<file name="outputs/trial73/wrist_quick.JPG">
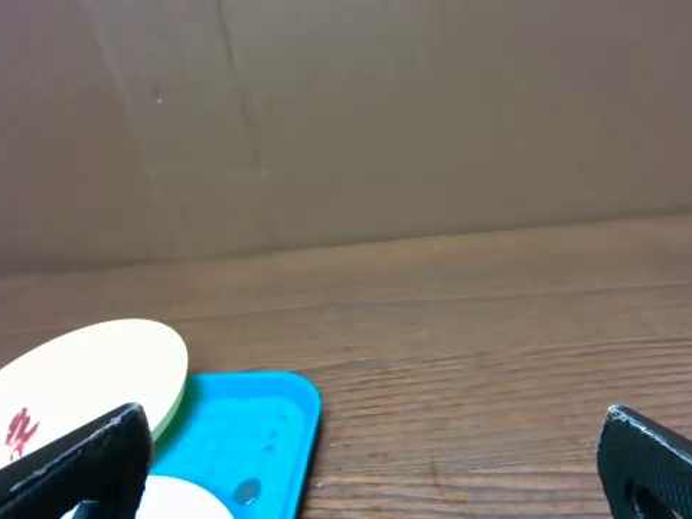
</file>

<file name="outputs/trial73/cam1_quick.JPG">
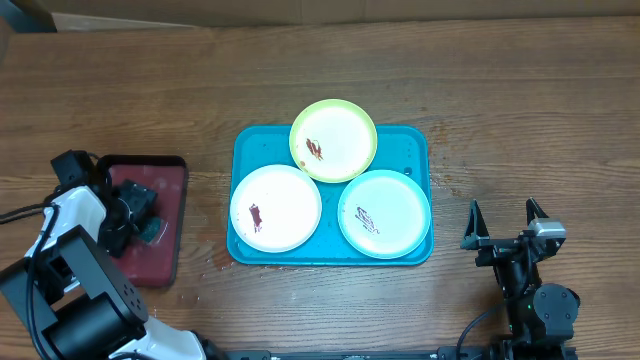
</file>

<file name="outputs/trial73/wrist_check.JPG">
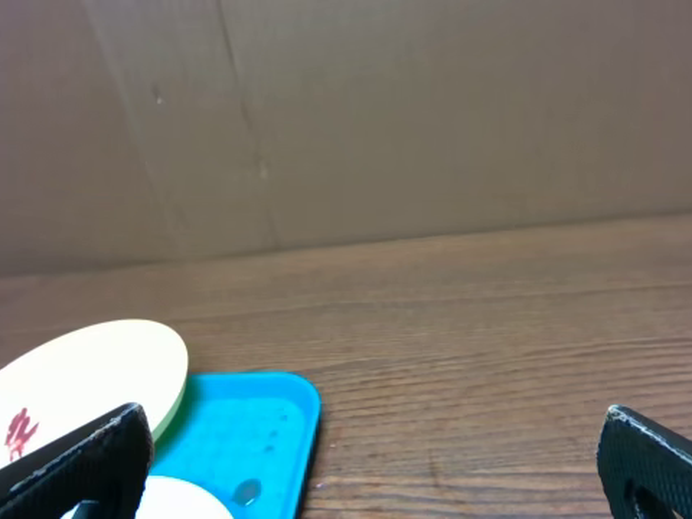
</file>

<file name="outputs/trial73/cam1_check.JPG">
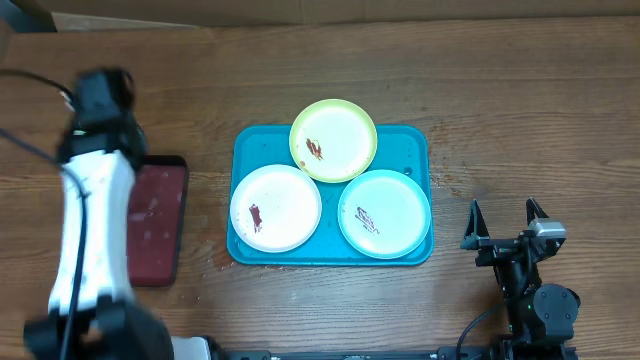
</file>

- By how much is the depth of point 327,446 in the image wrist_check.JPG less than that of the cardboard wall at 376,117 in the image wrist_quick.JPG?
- 0.233 meters
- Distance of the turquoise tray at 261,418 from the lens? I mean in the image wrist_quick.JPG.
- 0.363 meters
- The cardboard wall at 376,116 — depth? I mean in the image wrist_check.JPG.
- 0.563 meters
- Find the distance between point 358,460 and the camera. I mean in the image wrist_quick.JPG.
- 0.315 meters
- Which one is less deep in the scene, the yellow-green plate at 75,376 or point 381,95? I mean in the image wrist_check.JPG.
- the yellow-green plate at 75,376
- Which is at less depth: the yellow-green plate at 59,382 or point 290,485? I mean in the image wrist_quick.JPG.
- point 290,485
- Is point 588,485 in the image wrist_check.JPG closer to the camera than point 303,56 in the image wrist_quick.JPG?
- yes
